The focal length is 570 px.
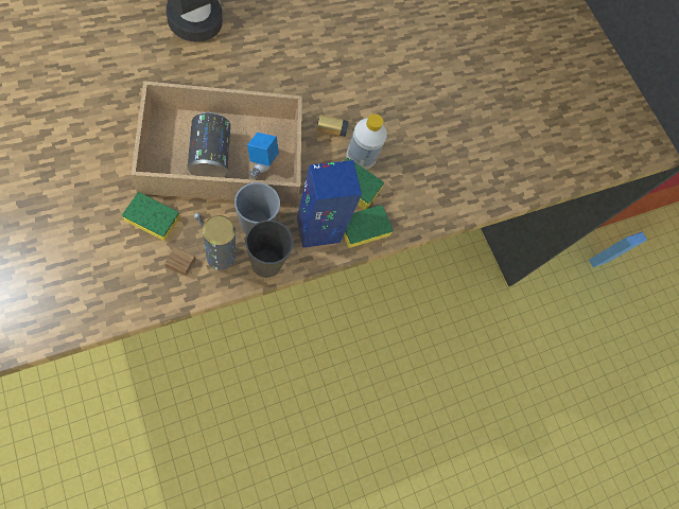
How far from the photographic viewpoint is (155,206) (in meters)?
1.053

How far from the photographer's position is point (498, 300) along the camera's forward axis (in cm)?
216.6

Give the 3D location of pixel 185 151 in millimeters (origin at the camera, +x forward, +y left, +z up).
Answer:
(1126, 303, 203)

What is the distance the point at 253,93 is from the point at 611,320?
173.8 centimetres

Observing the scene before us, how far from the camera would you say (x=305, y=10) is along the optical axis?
1305 millimetres

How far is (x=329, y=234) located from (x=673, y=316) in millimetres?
1823

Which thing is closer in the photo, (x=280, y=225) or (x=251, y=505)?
(x=280, y=225)

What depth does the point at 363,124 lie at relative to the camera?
1.092 metres

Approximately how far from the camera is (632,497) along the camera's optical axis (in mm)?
1986

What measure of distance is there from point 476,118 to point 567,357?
4.002 feet

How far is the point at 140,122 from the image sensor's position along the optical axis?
41.42 inches

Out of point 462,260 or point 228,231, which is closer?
point 228,231

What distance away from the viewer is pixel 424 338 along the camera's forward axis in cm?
206.4

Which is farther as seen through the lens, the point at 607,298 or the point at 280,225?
the point at 607,298

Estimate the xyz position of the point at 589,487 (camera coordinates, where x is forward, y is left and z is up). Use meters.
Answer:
(1.974, -0.858, -0.800)

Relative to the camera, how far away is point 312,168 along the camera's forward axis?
0.923m

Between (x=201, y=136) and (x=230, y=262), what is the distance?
242 millimetres
